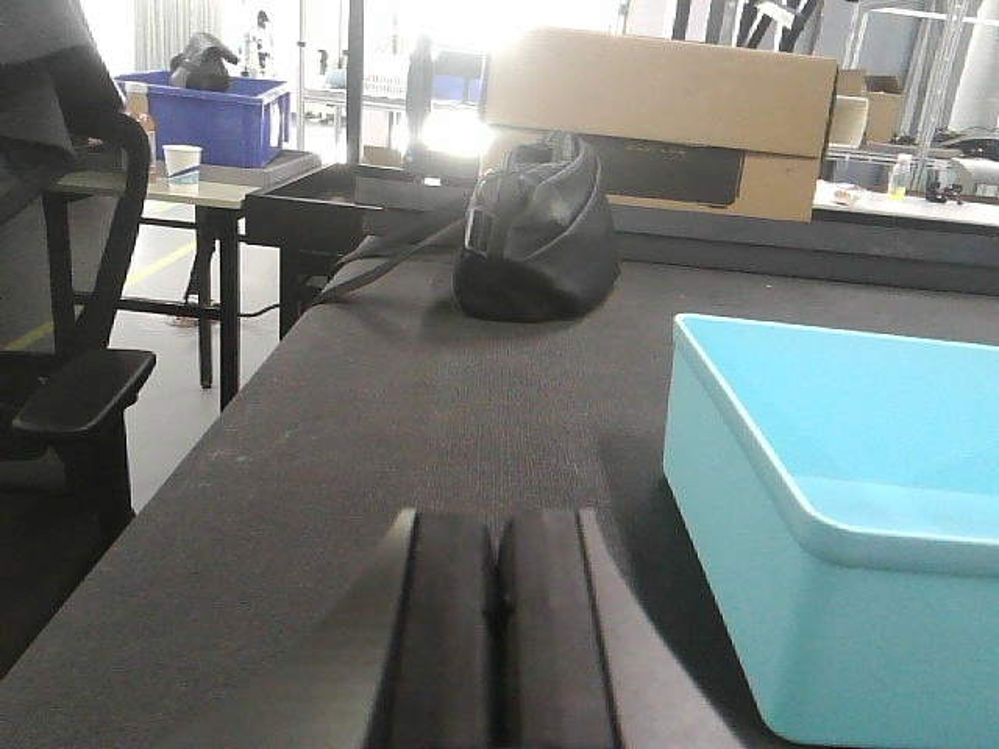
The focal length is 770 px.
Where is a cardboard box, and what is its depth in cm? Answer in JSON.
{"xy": [737, 117], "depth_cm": 108.7}
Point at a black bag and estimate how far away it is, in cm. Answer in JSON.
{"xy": [536, 258], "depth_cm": 74.8}
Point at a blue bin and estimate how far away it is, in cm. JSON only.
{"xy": [831, 464], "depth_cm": 49.9}
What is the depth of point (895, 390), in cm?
48.3
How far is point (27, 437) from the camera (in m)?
0.75
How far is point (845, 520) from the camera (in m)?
0.45
